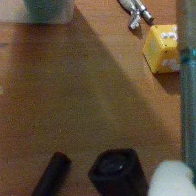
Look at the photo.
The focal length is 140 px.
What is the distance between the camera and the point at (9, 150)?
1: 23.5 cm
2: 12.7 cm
2: 12.7 cm
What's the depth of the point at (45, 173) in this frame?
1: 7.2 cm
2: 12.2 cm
2: 12.2 cm
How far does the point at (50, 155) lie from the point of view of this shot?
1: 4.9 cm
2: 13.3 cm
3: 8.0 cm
2: 13.3 cm
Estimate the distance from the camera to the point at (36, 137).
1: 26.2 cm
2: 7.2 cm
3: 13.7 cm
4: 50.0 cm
3: 13.7 cm
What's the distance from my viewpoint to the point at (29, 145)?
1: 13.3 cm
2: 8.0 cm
1: 13.3 cm
